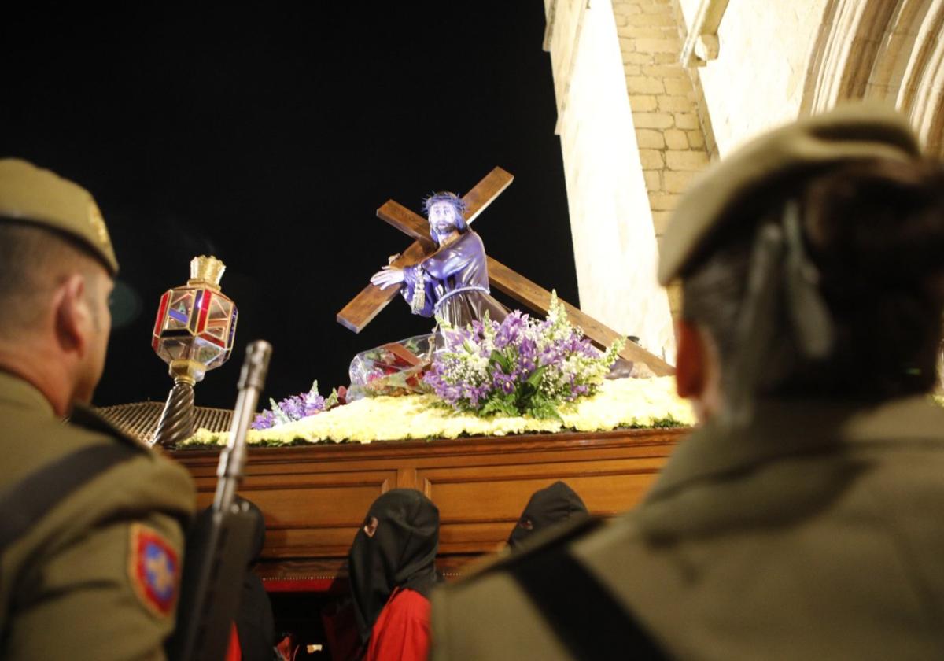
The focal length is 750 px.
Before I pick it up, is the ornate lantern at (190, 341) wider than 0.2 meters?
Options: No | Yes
Yes
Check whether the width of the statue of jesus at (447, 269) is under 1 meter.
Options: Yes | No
Yes
